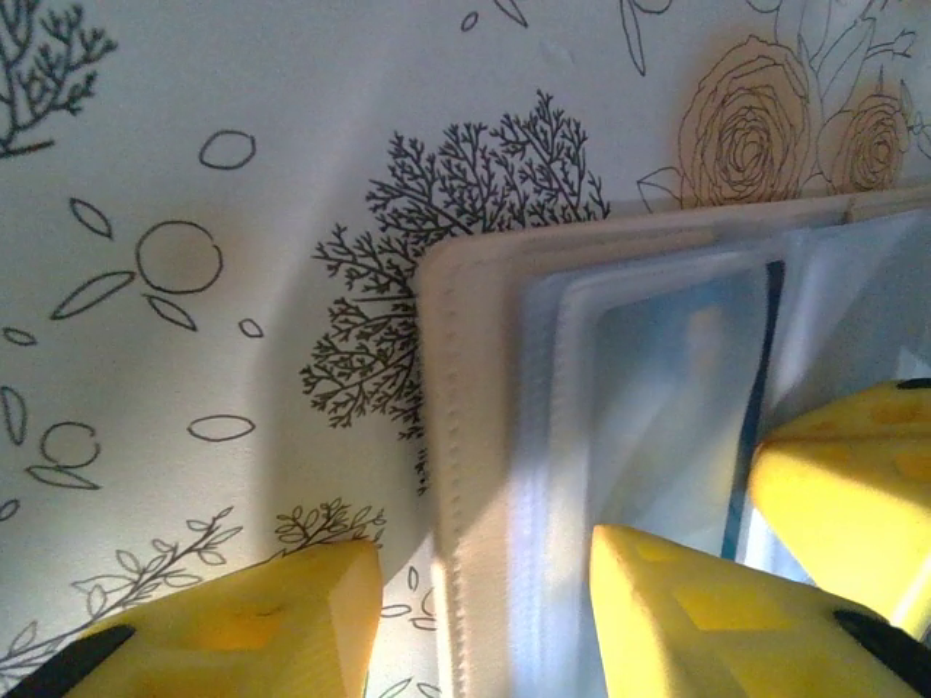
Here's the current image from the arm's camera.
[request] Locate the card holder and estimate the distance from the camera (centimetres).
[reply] (480, 335), 9 cm
